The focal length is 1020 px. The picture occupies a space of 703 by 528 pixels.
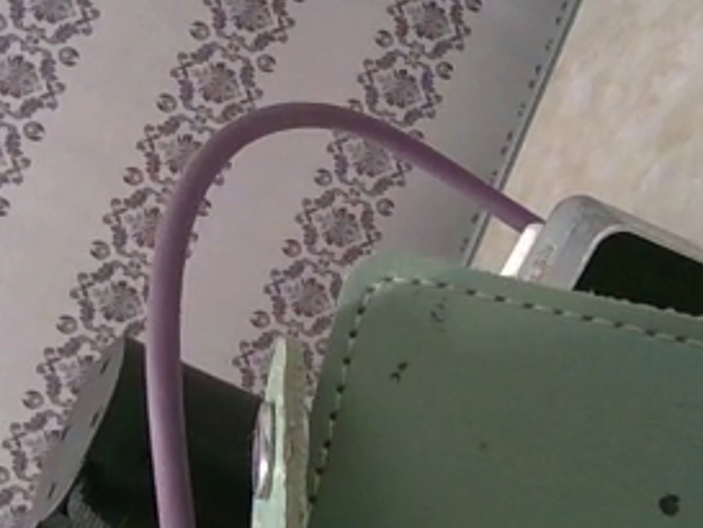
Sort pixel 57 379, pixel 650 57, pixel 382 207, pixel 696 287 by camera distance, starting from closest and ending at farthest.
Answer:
pixel 696 287
pixel 650 57
pixel 57 379
pixel 382 207

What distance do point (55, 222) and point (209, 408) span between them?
489 mm

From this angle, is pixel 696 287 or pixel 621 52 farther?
pixel 621 52

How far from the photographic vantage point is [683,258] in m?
0.23

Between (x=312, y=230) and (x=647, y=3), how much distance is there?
29.5cm

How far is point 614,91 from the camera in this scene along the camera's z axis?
62.9 centimetres

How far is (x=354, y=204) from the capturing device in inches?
31.24

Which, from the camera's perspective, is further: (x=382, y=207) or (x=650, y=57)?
(x=382, y=207)

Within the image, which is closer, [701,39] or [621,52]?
[701,39]

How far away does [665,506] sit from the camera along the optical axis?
4.65 inches

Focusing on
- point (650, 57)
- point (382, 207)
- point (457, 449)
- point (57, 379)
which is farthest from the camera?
point (382, 207)

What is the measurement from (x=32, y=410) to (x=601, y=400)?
0.68m

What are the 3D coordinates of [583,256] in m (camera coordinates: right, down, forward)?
(0.051, -0.002, 0.230)

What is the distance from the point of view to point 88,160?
0.73 metres

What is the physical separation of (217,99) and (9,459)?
30.7 centimetres

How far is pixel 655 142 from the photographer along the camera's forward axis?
1.846 ft

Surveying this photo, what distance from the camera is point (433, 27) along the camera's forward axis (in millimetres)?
805

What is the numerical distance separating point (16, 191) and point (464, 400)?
2.164 feet

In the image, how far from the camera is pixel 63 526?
10.81 inches

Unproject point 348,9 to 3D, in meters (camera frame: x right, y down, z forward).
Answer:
(-0.003, -0.198, 0.784)

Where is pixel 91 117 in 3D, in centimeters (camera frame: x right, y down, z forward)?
(-19.1, -10.8, 73.0)

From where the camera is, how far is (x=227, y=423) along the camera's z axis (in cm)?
27.6

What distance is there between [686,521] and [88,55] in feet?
2.22
